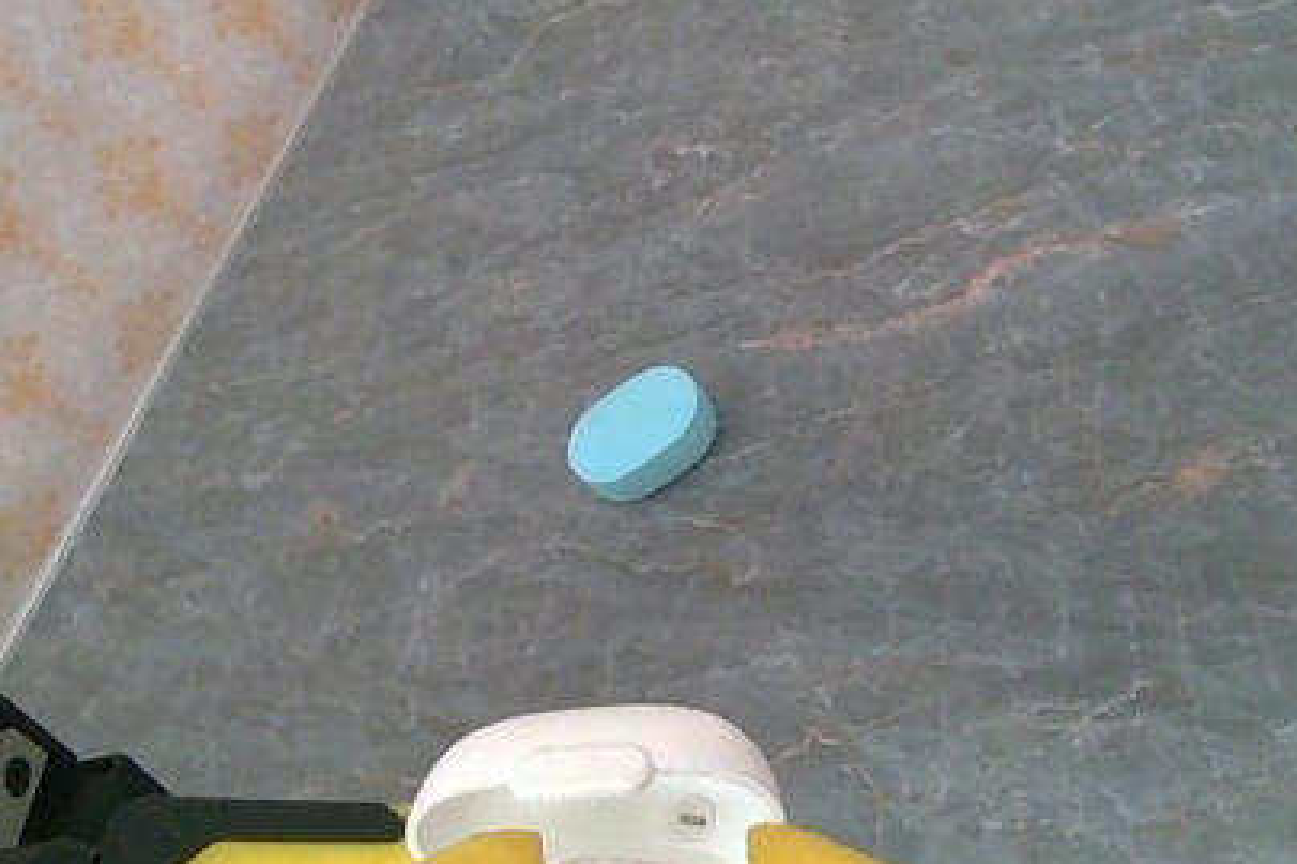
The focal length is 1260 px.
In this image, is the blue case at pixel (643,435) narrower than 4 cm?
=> no
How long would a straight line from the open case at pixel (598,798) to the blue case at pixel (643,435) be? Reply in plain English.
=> As the crow flies, the open case at pixel (598,798) to the blue case at pixel (643,435) is 34.5 cm.
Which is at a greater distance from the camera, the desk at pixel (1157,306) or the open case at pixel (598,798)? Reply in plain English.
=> For the desk at pixel (1157,306) versus the open case at pixel (598,798), the deeper object is the desk.
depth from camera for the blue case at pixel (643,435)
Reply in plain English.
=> As far as I can tell, the blue case at pixel (643,435) is 48.8 cm from the camera.
